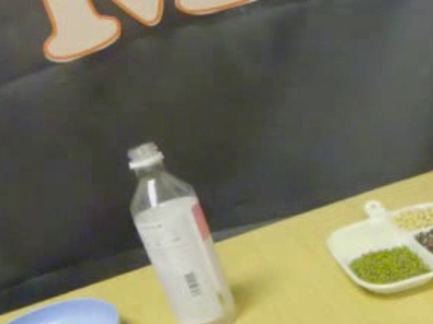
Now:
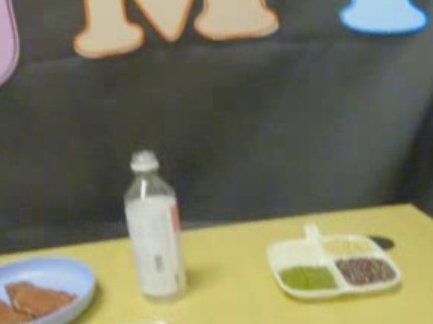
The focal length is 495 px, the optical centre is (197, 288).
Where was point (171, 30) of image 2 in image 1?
[150, 15]
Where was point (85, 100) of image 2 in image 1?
[75, 113]
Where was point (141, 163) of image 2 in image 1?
[140, 159]
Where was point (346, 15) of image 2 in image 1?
out of view
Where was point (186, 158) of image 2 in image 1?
[209, 157]
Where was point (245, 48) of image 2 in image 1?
[238, 20]
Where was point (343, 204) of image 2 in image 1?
[399, 172]
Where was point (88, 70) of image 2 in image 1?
[69, 78]
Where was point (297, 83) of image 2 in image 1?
[308, 46]
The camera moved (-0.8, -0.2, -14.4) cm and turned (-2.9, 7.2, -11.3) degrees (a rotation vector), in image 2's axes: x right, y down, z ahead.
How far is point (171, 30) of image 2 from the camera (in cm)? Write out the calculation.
Same point in image 1: (150, 15)
Lens distortion: too large to triangulate
Depth by eye ≈ 72.9 cm
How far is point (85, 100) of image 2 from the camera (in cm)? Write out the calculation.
Same point in image 1: (75, 113)
Lens distortion: too large to triangulate
Depth by eye ≈ 78.3 cm
